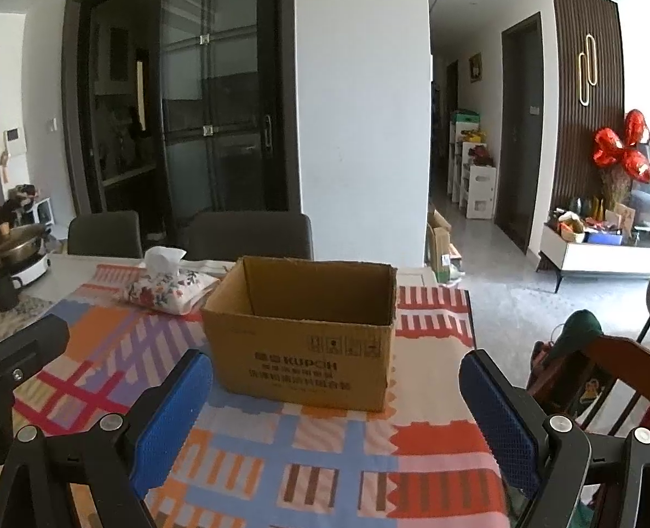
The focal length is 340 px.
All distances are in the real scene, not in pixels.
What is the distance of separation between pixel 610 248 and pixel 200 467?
255.2cm

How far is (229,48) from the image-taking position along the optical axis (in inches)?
54.66

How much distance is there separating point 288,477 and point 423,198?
1.37 meters

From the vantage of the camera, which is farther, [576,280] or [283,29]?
[576,280]

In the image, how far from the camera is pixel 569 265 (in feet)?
6.03

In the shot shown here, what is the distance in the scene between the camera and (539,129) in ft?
7.54

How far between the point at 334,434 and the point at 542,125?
8.887ft

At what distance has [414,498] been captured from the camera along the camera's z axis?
0.952ft

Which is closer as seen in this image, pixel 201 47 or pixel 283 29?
pixel 283 29

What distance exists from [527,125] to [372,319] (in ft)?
10.01

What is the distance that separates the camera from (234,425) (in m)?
0.40

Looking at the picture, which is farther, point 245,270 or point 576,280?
point 576,280

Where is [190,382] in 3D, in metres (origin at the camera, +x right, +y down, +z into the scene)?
(-0.044, 0.038, 0.098)

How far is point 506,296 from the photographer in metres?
1.99

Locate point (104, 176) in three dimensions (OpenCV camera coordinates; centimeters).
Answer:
(-189.0, -73.2, 237.6)

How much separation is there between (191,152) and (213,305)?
4.946 ft

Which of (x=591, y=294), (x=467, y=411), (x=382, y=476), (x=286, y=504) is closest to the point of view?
(x=286, y=504)

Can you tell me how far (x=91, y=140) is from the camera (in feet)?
5.66

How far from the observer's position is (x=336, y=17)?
117.8 centimetres

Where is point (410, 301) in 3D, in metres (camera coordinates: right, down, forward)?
(0.172, 0.075, 0.661)

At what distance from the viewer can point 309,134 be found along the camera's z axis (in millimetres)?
1424

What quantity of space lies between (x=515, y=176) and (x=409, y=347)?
3176 millimetres

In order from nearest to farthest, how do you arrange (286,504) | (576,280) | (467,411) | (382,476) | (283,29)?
(286,504)
(382,476)
(467,411)
(283,29)
(576,280)
